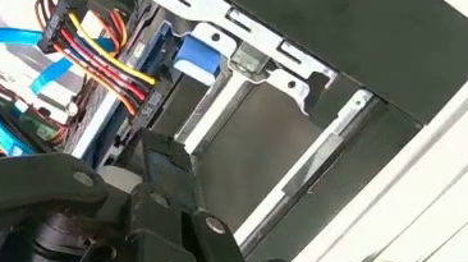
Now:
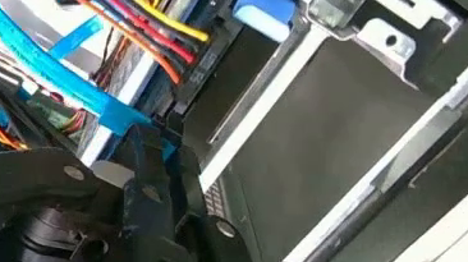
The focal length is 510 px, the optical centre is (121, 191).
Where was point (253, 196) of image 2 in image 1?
[211, 198]
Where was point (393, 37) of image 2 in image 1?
[292, 82]
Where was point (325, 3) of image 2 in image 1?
[244, 54]
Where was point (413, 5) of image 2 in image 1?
[300, 63]
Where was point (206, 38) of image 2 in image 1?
[154, 83]
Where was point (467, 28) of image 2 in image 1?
[340, 79]
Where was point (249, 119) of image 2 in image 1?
[191, 141]
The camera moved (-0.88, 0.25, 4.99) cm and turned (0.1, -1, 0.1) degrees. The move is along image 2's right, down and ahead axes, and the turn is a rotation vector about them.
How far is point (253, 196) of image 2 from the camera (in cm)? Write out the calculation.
Same point in image 1: (211, 198)
Lens distortion: small
Without the rotation = (211, 198) rotated by (-0.1, 1, -0.1) degrees = (220, 199)
Parallax in x = 220 − 253 = -33 px
Pixels from centre = 220 − 121 = 99 px
Depth = (focal length × move right − pixels from centre × move ahead) / parallax = (510 × (-0.88) − 99 × 4.99) / (-33) = (-448.8 − 494.01) / (-33) = -942.81 / (-33) = 28.6 cm
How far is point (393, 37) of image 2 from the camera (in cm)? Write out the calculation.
Same point in image 1: (292, 82)
Lens distortion: small
Without the rotation = (292, 82) rotated by (-0.1, 1, -0.1) degrees = (302, 82)
Parallax in x = 302 − 393 = -91 px
Pixels from centre = 302 − 121 = 181 px
Depth = (focal length × move right − pixels from centre × move ahead) / parallax = (510 × (-0.88) − 181 × 4.99) / (-91) = (-448.8 − 903.19) / (-91) = -1351.99 / (-91) = 14.9 cm
